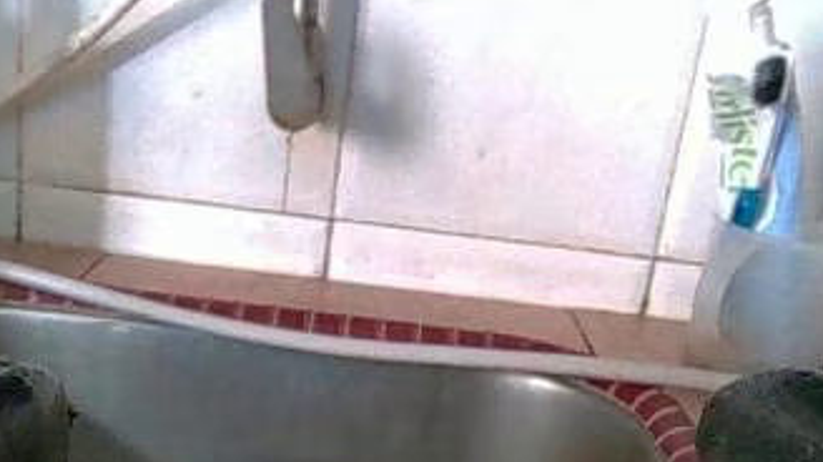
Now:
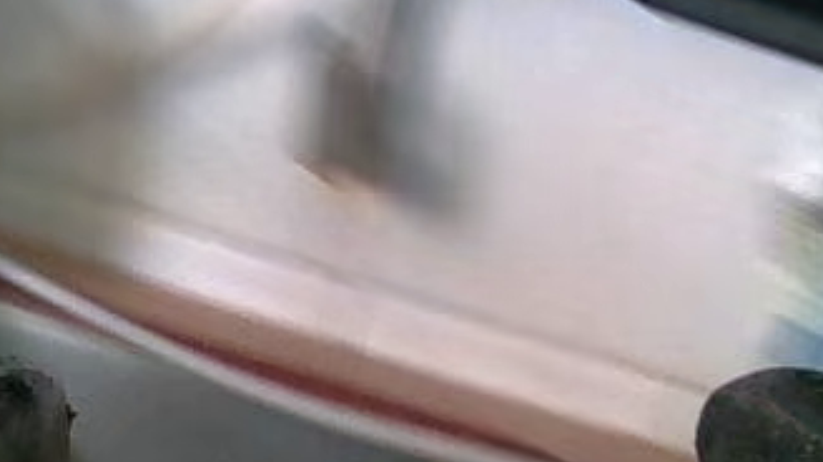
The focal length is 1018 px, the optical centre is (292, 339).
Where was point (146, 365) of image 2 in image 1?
[157, 333]
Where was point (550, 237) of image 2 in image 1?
[500, 145]
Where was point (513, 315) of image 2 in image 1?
[477, 223]
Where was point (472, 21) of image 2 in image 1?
out of view
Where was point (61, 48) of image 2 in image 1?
[4, 46]
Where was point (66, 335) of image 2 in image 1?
[74, 320]
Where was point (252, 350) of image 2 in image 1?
[248, 300]
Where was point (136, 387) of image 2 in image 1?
[151, 356]
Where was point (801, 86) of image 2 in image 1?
out of view
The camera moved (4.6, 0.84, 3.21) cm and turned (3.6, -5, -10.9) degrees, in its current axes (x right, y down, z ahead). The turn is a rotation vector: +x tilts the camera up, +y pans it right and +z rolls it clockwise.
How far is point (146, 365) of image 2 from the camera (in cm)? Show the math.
In image 1: (157, 333)
Lens distortion: small
Without the rotation = (157, 333) rotated by (-3.6, 5, 10.9) degrees = (243, 380)
Parallax in x = 243 − 146 = 97 px
Pixels from centre = 243 − 292 = -49 px
Depth = (focal length × move right − pixels from centre × move ahead) / parallax = (1018 × 4.6 − (-49) × 3.21) / 97 = (4682.8 − (-157.29)) / 97 = 4840.09 / 97 = 49.9 cm
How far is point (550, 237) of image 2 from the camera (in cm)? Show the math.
In image 1: (500, 145)
Lens distortion: small
Without the rotation = (500, 145) rotated by (-3.6, 5, 10.9) degrees = (619, 258)
Parallax in x = 619 − 550 = 69 px
Pixels from centre = 619 − 292 = 327 px
Depth = (focal length × move right − pixels from centre × move ahead) / parallax = (1018 × 4.6 − 327 × 3.21) / 69 = (4682.8 − 1049.67) / 69 = 3633.13 / 69 = 52.7 cm
